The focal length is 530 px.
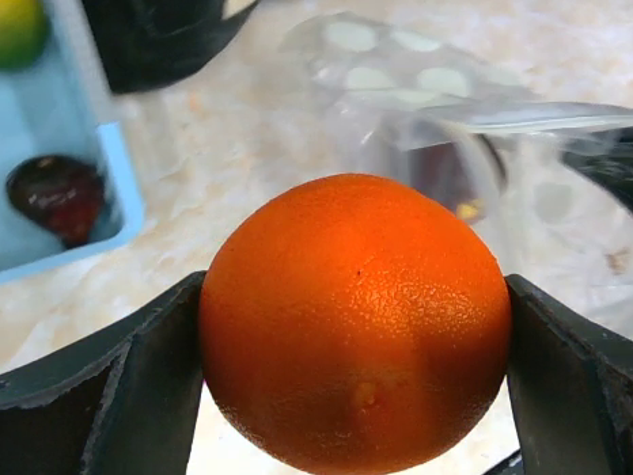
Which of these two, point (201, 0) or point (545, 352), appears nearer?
point (545, 352)

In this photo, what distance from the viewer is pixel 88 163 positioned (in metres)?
0.332

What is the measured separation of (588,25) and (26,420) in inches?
24.11

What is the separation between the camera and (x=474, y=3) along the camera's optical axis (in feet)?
1.579

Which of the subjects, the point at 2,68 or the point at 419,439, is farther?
the point at 2,68

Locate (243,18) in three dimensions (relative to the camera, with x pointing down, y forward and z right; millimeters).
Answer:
(-149, 360, -49)

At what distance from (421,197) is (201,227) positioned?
0.274 metres

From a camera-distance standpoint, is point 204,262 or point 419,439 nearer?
point 419,439

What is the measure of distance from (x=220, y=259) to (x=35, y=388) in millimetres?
51

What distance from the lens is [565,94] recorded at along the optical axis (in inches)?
19.82

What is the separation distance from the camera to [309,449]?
0.110 meters

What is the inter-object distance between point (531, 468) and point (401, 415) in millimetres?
39

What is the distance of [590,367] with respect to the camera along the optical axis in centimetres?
8.7

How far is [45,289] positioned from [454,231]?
0.991 ft

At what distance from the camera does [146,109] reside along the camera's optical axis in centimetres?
37.5

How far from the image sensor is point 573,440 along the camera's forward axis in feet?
0.310

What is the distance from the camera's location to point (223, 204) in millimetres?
383

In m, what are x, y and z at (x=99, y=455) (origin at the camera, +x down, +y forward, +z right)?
(0.034, 0.087, -0.034)

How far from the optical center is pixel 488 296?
0.113m

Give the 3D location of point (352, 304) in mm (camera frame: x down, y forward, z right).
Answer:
(13, 104, 7)

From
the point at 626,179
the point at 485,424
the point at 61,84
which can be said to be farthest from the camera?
the point at 485,424

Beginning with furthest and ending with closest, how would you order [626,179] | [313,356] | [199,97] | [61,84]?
[199,97]
[61,84]
[626,179]
[313,356]

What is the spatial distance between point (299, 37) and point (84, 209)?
0.214 metres
